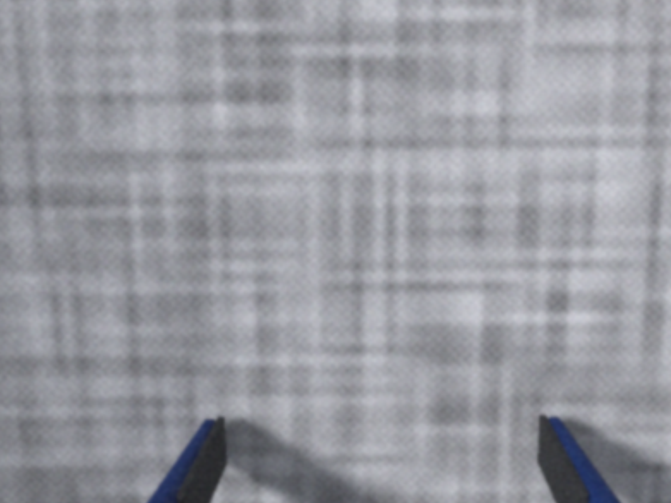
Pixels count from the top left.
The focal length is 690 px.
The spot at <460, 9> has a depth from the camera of 14.8 centimetres.
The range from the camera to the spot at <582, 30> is 14.7 centimetres.
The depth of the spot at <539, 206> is 15.3 centimetres.
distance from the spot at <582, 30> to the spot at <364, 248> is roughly 6.6 centimetres
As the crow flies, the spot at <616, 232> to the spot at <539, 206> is 1.9 centimetres.
